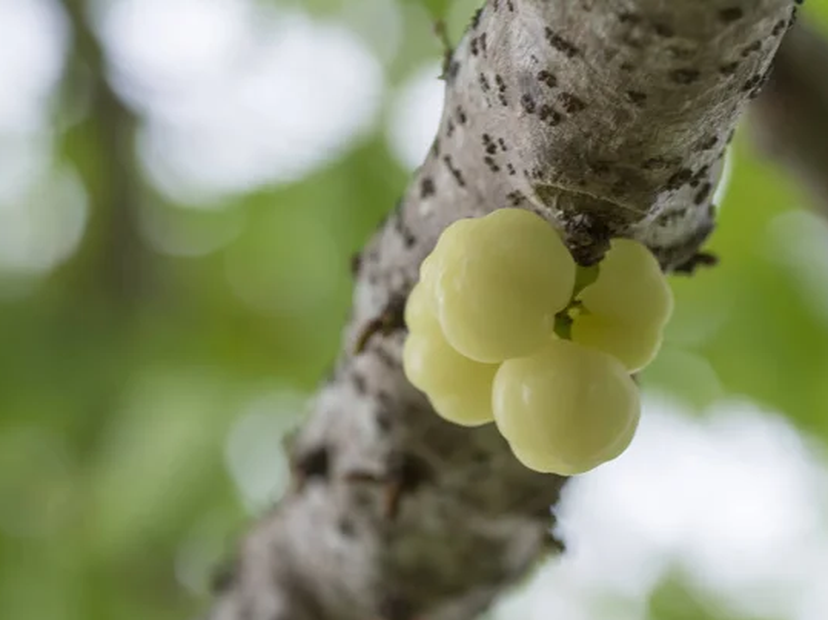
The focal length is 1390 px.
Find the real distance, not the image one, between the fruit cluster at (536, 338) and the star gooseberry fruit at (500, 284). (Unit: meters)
0.009m.
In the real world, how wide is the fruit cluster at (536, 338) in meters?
0.032m.
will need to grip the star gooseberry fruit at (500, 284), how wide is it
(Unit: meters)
0.019m.
